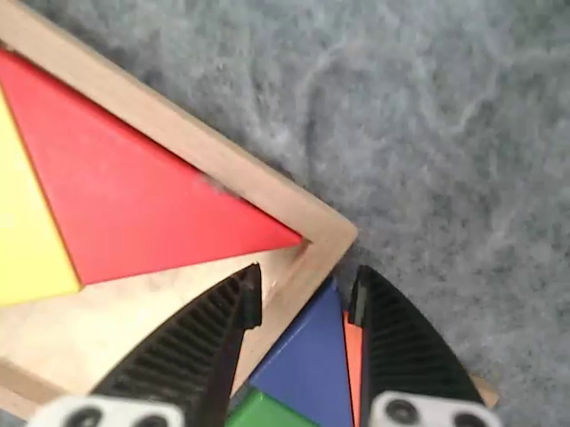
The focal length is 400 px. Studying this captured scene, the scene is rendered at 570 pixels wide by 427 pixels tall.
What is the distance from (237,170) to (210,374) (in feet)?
0.18

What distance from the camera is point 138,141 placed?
111 mm

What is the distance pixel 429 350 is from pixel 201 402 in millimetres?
50

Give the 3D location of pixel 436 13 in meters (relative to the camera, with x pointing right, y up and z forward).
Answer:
(0.042, 0.053, 0.110)

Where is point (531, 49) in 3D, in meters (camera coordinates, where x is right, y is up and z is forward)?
(0.070, 0.045, 0.113)

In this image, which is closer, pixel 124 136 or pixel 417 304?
pixel 124 136

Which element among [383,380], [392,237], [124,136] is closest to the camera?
[383,380]

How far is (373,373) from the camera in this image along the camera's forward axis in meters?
0.08

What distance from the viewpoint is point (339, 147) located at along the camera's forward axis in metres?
0.12

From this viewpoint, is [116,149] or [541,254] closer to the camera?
[116,149]

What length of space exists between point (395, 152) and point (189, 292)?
8.0 centimetres

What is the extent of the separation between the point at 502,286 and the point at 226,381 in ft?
0.33

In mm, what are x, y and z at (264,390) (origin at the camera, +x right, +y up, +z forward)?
(-6, -65, 145)

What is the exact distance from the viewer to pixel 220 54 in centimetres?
11.3

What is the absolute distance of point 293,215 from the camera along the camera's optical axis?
0.12m

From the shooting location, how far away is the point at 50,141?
0.11 m

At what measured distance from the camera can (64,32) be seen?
0.348 ft

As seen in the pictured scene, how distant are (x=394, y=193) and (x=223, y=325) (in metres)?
0.07

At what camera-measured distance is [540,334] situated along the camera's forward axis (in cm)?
14.5

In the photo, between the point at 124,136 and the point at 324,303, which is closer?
the point at 124,136

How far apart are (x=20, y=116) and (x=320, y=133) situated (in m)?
0.08

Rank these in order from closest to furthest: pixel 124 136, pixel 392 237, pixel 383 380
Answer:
1. pixel 383 380
2. pixel 124 136
3. pixel 392 237

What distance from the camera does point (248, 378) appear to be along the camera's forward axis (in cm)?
14.5
